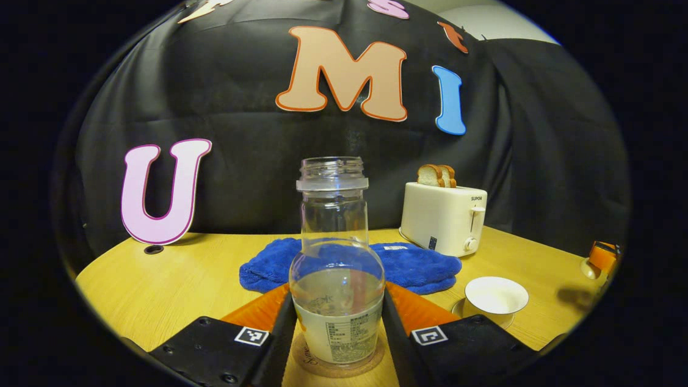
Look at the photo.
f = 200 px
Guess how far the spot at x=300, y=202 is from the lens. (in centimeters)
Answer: 46.1 cm.
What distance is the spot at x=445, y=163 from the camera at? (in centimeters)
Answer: 55.6 cm.
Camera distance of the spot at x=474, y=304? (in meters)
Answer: 0.132 m.
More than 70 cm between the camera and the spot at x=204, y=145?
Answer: No.
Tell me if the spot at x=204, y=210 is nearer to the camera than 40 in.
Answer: Yes.
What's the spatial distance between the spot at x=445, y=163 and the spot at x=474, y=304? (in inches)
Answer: 20.5 in.
